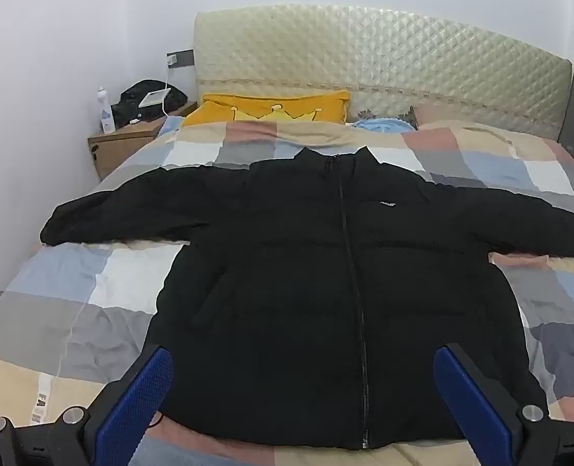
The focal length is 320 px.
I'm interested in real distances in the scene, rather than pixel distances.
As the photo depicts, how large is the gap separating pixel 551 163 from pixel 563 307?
29.42 inches

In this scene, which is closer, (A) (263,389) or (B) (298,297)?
(A) (263,389)

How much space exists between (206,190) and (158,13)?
1.304 metres

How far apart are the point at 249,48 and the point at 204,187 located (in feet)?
2.975

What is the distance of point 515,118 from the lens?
3.618 ft

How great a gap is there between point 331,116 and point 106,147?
1025 millimetres

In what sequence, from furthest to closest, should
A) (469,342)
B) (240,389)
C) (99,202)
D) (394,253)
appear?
(99,202), (394,253), (469,342), (240,389)

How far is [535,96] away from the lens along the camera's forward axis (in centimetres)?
101.4

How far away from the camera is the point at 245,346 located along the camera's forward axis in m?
0.366

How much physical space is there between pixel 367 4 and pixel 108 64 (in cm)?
128.6

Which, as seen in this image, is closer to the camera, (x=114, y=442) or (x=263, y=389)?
(x=114, y=442)

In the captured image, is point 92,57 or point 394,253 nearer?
point 394,253

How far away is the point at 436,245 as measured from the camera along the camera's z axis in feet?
1.780

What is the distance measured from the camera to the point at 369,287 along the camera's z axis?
0.447 m

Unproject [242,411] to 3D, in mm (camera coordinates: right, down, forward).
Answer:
(-52, 198, 312)

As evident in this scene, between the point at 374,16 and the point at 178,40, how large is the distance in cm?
95.8

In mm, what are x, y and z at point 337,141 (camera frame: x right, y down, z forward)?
(167, -311, 1026)

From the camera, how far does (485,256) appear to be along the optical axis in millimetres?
545

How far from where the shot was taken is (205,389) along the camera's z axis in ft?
1.059

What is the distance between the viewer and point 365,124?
1.161 meters

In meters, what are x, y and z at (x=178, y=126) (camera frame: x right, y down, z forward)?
(-0.448, -0.444, 1.203)

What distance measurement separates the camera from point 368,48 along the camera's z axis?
44.72 inches

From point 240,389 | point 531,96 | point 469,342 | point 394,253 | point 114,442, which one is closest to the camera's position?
point 114,442
